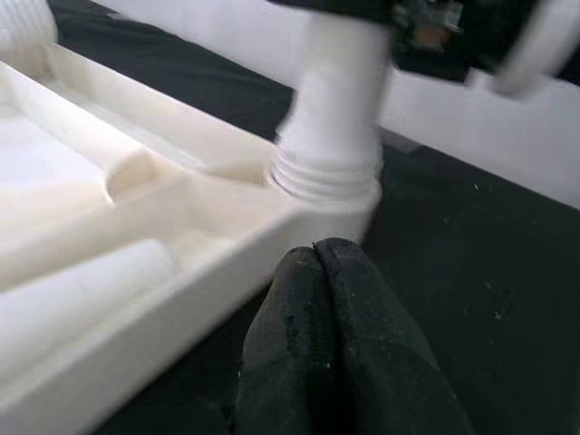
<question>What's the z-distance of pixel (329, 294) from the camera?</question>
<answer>The estimated depth of pixel (329, 294) from the camera is 0.072 metres.</answer>
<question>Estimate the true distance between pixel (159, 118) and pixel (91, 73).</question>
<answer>The 3D distance between pixel (159, 118) and pixel (91, 73) comes to 0.095 metres.</answer>
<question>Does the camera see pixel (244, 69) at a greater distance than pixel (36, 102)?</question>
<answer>yes</answer>
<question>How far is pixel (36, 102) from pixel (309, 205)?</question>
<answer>distance from pixel (36, 102) to pixel (309, 205) is roughly 0.238 metres</answer>
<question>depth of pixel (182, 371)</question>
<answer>The camera sees pixel (182, 371) at a depth of 0.152 metres.</answer>
